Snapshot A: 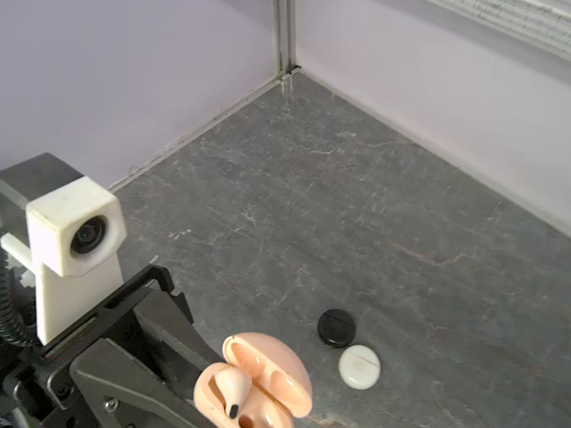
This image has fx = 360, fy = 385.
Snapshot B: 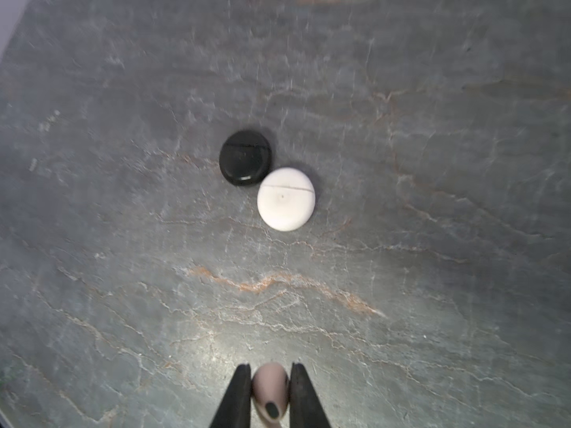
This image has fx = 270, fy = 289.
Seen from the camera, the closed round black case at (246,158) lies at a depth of 23.3 cm.
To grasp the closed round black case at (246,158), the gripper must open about 5.0 cm.
